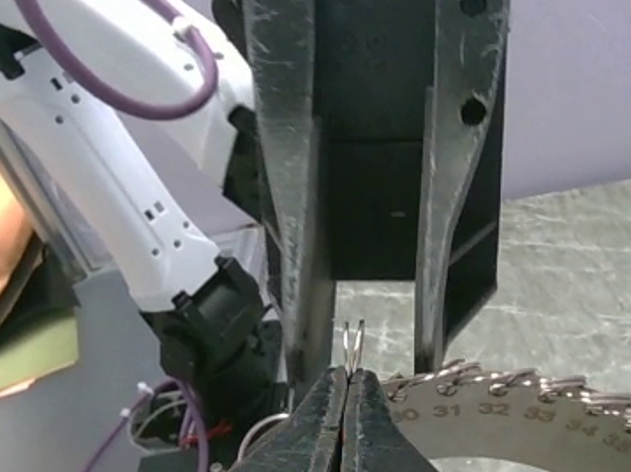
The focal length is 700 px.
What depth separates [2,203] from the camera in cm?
92.7

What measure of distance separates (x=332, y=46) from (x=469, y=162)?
0.062m

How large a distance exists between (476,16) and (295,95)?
59 mm

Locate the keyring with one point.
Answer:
[573, 444]

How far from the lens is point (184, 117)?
0.381m

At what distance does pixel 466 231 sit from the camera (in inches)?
8.70

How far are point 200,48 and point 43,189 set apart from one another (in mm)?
531

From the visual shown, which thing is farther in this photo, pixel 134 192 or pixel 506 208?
pixel 506 208

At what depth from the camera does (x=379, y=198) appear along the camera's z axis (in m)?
0.240

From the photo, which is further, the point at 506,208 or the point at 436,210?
the point at 506,208

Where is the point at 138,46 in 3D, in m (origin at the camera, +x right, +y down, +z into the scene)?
(-0.091, -0.098, 0.377)

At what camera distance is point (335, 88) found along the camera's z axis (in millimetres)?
229

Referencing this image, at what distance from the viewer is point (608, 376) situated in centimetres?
54.9

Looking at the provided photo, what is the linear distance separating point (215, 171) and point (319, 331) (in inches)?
8.26

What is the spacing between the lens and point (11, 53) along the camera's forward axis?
1.491 ft

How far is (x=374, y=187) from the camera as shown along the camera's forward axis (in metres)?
0.239

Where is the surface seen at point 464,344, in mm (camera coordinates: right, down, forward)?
(137, 100, 624)
